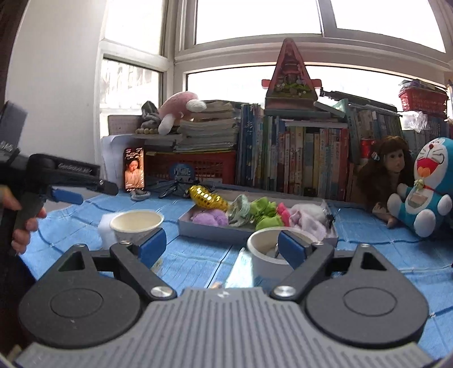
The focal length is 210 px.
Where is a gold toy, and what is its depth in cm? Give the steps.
Location: (200, 194)
Edge pixels: (189, 189), (226, 210)
Span in pixels = sqrt((226 - 189)^2 + (210 - 189)^2) = 43 px
Actual span: about 9.8 cm
Depth = focal length * actual span / span in pixels = 210 * 9.8 / 43 = 47.9 cm
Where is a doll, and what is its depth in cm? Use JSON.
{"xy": [389, 166], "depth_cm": 44.6}
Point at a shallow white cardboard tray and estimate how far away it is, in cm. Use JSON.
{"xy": [235, 235], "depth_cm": 37.0}
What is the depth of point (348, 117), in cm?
57.2
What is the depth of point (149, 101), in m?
0.816
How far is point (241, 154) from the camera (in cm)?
67.8
